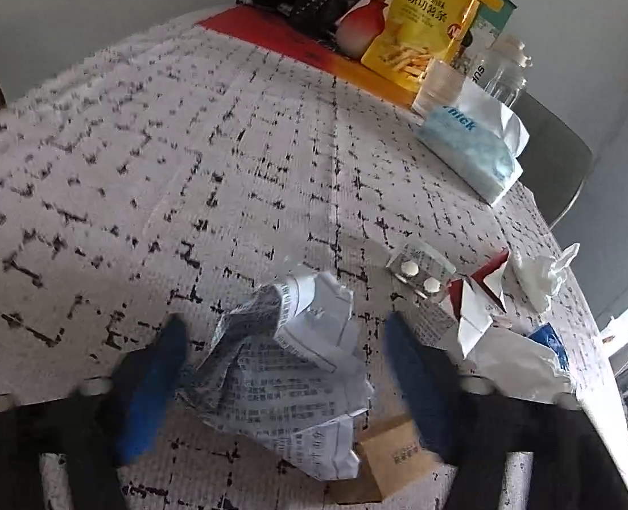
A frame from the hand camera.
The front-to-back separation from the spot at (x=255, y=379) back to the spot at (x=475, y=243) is 21.4 cm.
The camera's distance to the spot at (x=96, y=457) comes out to 5.0 cm.
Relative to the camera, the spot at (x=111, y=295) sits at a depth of 13.4 cm.
